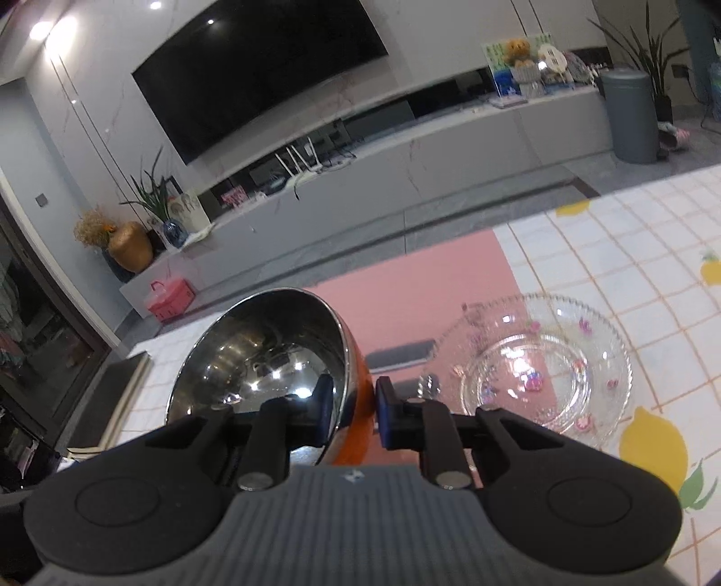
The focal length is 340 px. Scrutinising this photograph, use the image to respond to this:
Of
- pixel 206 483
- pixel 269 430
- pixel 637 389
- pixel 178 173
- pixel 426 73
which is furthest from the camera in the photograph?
pixel 178 173

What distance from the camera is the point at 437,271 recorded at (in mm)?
337

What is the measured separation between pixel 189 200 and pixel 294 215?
687mm

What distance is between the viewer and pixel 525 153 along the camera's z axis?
3.856ft

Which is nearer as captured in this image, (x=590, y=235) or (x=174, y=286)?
(x=590, y=235)

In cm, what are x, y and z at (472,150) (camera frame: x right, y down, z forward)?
(46.9, -62.0, 121.0)

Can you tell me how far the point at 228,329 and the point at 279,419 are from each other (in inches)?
4.27

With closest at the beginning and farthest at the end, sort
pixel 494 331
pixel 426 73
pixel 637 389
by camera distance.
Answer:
1. pixel 637 389
2. pixel 494 331
3. pixel 426 73

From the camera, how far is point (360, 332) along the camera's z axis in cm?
31.8

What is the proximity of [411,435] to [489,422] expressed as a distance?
2.3 centimetres

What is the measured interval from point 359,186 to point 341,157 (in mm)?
176

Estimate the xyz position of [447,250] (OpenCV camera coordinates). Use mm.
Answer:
(99, -58, 357)

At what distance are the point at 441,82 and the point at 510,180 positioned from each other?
1.823ft

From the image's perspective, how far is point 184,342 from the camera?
486 mm

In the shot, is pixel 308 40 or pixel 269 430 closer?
pixel 269 430

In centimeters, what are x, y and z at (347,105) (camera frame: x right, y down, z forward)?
(-4.2, -90.4, 135.0)

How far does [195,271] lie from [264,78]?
3.499ft

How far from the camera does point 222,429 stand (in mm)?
79

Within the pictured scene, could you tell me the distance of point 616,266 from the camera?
0.742ft

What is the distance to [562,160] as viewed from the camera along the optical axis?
115.7cm

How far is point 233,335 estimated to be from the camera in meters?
0.18

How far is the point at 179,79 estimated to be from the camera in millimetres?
1176

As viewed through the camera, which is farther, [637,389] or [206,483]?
[637,389]
